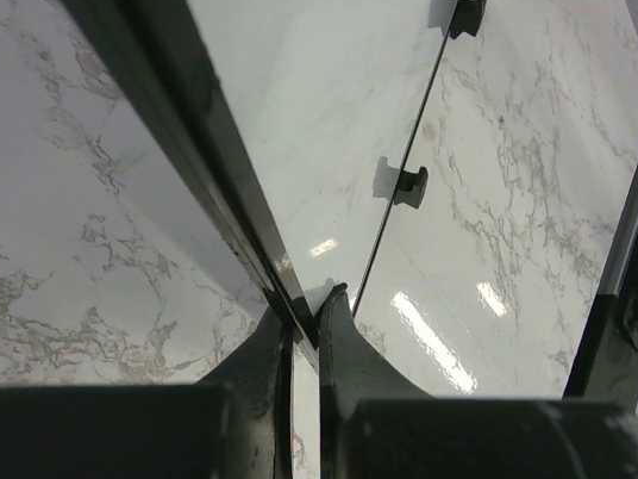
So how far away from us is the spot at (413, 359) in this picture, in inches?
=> It's roughly 12 inches from the lens.
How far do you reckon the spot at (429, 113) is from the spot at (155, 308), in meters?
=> About 0.23 meters apart.
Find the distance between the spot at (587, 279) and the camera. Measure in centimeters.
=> I'd estimate 47 centimeters.
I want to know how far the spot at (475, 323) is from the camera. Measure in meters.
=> 0.35 meters, roughly.
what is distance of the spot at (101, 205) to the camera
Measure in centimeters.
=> It's 19 centimeters away.
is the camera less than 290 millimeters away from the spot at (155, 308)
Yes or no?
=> yes
